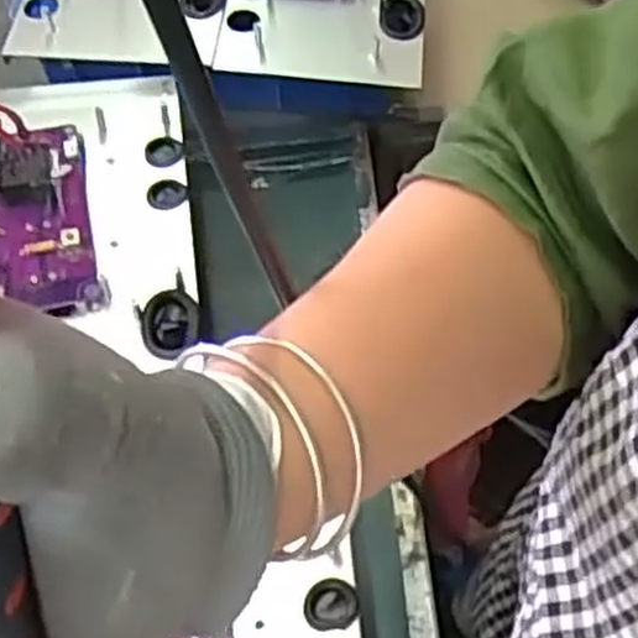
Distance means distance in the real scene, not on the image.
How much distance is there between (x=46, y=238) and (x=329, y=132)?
26.0 cm

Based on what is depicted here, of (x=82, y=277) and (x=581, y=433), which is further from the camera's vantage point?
(x=82, y=277)

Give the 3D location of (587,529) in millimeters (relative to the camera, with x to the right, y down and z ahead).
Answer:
(84, 66, 296)

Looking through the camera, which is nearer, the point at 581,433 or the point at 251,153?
the point at 581,433

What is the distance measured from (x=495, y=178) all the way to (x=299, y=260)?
383 millimetres

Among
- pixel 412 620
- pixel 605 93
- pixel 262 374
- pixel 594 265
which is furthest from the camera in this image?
pixel 412 620

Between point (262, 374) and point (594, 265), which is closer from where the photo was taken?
point (262, 374)

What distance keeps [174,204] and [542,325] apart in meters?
0.360

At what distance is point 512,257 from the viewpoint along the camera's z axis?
29.4 centimetres

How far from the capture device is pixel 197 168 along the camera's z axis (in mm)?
738

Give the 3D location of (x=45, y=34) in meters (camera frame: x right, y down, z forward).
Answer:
(-0.194, -0.202, 0.672)

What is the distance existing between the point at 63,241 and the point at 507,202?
13.38 inches

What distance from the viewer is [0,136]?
59.7 cm

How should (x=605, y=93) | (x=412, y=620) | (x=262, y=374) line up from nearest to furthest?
(x=262, y=374), (x=605, y=93), (x=412, y=620)

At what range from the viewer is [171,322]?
0.567 metres

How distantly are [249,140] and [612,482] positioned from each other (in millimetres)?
535

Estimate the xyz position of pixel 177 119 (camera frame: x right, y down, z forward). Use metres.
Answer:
(-0.094, -0.133, 0.630)

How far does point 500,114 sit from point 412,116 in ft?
1.481

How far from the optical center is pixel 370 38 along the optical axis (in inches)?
26.30

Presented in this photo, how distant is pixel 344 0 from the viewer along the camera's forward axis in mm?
689

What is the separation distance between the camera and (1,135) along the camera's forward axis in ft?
1.963

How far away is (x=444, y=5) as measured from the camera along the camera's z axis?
32.44 inches

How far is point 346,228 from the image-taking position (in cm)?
70.4
